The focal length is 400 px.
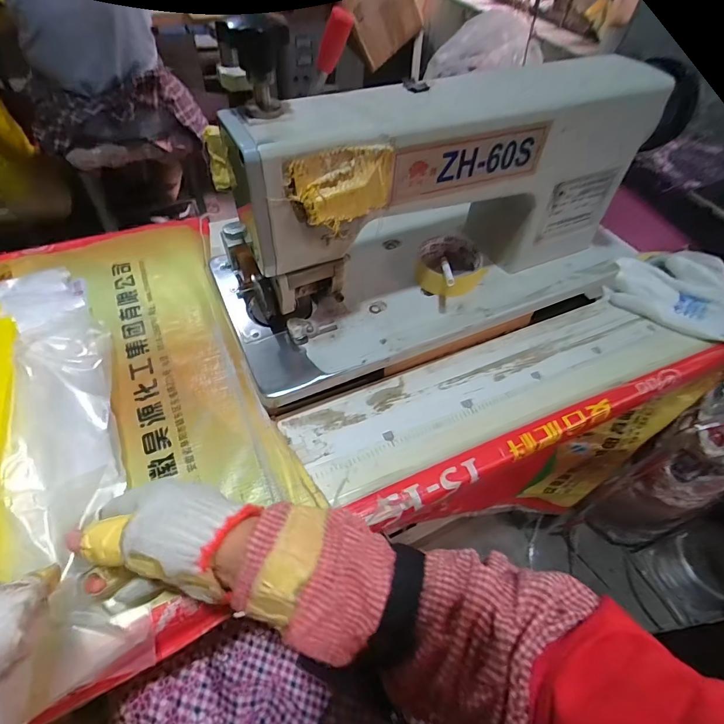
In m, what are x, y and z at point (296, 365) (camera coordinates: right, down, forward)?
(-0.069, 0.004, 0.421)

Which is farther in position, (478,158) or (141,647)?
(478,158)

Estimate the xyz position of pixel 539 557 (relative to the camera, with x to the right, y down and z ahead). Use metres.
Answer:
(0.486, 0.535, 1.105)

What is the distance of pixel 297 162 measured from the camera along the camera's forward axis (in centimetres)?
30.0

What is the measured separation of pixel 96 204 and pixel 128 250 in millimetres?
1055

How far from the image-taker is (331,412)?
17.39 inches

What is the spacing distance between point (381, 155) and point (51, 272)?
0.42 metres

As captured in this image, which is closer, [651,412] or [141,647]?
[141,647]

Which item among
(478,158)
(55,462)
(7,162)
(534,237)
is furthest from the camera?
(7,162)

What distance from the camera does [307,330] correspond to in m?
0.44

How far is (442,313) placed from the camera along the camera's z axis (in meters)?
0.47

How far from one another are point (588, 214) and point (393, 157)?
0.32 meters

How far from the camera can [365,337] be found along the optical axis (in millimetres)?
445

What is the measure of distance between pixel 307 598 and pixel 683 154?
0.94 m

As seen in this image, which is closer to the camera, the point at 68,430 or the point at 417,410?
the point at 68,430

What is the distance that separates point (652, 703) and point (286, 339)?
377 mm

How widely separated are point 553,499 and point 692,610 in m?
0.54

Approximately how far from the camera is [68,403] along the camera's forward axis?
361 millimetres

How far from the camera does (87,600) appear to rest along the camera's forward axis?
279 mm

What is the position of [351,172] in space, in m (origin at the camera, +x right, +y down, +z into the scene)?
(-0.008, -0.149, 0.319)

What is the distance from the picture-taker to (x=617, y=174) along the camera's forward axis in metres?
0.48

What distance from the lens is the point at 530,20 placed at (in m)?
1.19

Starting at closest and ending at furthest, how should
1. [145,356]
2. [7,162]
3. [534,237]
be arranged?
1. [145,356]
2. [534,237]
3. [7,162]
